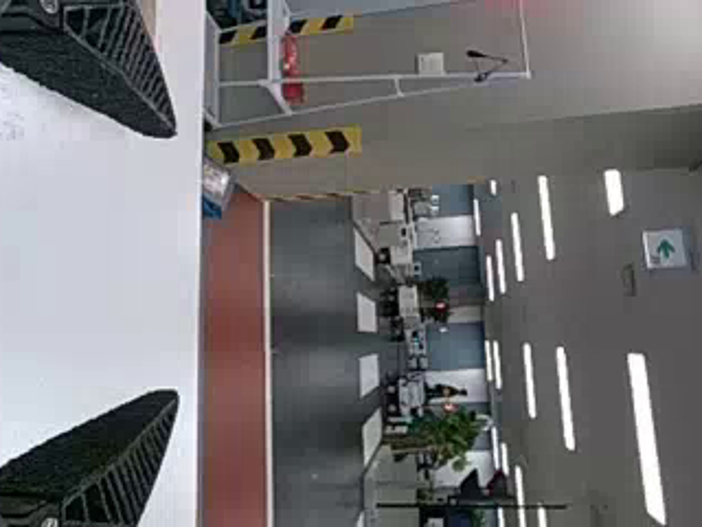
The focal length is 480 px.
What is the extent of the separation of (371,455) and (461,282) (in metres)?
5.874

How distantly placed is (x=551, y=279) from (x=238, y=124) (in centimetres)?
540.6

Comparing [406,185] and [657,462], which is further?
[657,462]

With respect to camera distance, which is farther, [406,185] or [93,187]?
[406,185]

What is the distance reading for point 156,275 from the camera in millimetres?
556

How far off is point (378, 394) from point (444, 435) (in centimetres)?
173.0

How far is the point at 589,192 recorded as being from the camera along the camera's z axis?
4.757m

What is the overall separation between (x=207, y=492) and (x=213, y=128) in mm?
1857

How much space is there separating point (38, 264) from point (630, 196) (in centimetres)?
421.0

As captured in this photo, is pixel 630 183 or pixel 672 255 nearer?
pixel 672 255

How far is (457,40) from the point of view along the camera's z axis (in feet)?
7.573

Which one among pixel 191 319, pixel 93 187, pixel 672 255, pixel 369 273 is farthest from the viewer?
pixel 369 273

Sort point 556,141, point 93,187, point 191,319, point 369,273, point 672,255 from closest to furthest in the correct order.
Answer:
1. point 93,187
2. point 191,319
3. point 556,141
4. point 672,255
5. point 369,273

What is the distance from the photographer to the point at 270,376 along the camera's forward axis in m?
3.360

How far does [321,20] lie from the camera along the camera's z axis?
246.1 centimetres

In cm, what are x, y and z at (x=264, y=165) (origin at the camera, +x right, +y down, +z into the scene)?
(-46.8, -53.0, 260.1)

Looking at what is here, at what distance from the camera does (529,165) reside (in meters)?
2.722

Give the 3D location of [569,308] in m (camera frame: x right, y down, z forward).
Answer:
(2.710, 0.558, 5.796)

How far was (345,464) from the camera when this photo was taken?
5523mm

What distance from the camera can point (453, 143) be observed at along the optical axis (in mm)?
2387

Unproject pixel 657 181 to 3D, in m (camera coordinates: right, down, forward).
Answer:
(2.165, -0.583, 3.262)

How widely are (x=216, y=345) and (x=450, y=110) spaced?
5.644 ft

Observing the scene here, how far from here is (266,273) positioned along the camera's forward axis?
3.422 m
